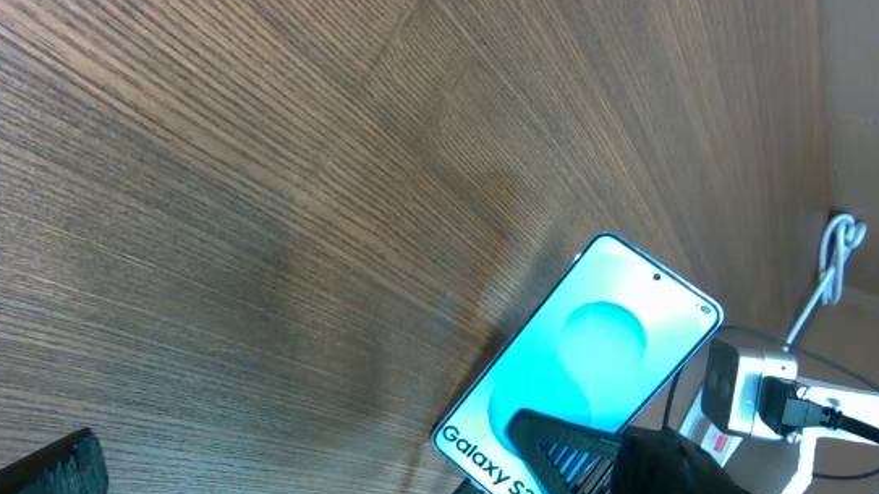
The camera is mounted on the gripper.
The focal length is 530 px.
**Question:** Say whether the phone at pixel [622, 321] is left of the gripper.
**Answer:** No.

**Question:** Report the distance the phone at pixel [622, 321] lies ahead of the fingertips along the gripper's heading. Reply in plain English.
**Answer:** The axial distance from the jaws to the phone at pixel [622, 321] is 14.5 centimetres.

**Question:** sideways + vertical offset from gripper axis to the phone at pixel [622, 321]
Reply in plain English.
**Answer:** Aligning the claw with the phone at pixel [622, 321] in the end effector's frame takes 12.3 centimetres right and 5.8 centimetres down.

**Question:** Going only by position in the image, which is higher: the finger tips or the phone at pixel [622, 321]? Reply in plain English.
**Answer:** The phone at pixel [622, 321] is higher in the image.

